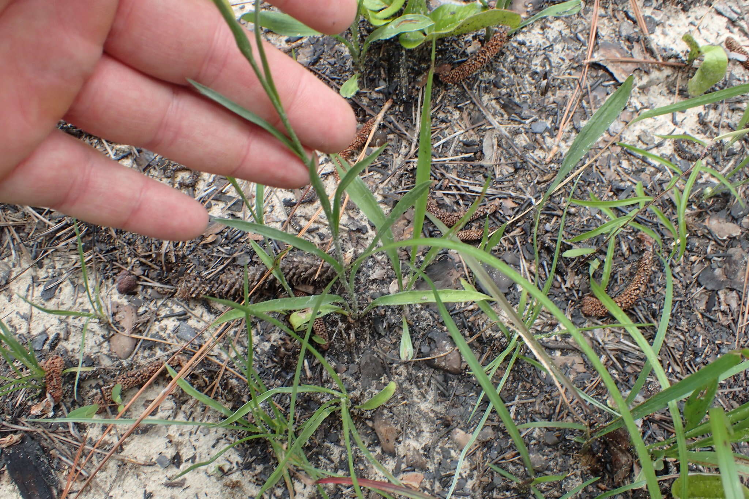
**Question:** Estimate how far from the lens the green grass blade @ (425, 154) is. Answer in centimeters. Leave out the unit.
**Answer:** 18.9

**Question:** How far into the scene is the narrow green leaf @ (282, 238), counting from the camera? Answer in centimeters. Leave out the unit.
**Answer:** 19.4

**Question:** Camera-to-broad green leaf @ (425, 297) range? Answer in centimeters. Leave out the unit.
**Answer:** 20.9

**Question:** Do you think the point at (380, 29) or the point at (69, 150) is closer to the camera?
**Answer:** point at (69, 150)

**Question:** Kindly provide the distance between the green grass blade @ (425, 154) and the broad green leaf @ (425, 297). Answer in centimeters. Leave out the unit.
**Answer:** 5.6

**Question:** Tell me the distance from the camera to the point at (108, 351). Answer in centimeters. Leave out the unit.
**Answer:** 24.0

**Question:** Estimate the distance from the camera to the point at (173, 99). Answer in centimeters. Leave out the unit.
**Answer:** 21.3

